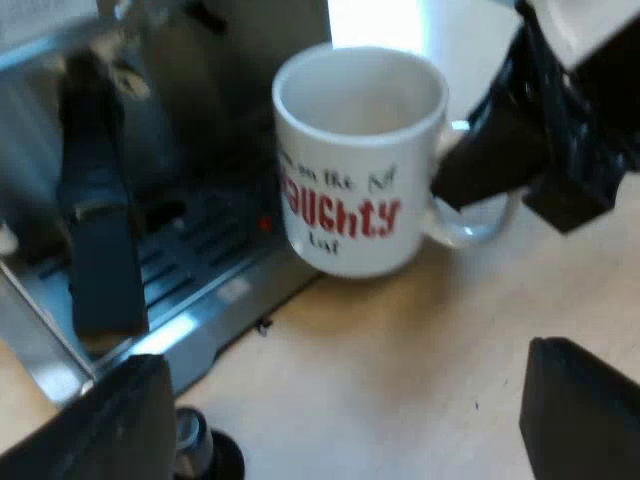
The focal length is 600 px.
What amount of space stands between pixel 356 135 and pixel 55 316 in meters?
0.20

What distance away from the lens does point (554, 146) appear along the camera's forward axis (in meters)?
0.20

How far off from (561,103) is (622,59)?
0.02m

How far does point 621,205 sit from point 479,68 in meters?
0.21

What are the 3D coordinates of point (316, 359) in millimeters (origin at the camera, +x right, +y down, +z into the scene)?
(-8, 68, 396)

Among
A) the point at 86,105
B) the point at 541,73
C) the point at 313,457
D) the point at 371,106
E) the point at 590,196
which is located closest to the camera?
the point at 590,196

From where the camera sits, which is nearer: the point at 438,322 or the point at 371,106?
the point at 371,106

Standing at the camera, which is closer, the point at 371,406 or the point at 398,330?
the point at 371,406

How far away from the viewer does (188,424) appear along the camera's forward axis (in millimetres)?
293

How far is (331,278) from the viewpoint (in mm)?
438

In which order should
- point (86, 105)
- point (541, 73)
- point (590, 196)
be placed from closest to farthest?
point (590, 196) < point (541, 73) < point (86, 105)

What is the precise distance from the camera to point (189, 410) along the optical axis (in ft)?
0.98

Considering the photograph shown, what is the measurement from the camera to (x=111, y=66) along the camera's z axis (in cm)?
27.8

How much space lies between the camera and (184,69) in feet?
1.30

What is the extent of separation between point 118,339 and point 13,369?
0.25 m

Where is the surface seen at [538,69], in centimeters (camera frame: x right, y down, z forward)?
(7.5, -6.7, 21.9)

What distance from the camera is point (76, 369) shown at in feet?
1.08

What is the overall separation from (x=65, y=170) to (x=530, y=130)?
0.17 meters

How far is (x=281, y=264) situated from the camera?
38.3 centimetres

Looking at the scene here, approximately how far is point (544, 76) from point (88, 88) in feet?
0.58

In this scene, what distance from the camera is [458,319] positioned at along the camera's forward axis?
0.42 metres

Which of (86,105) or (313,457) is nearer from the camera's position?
(86,105)

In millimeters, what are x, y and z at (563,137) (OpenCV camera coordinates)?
(77, -39, 200)
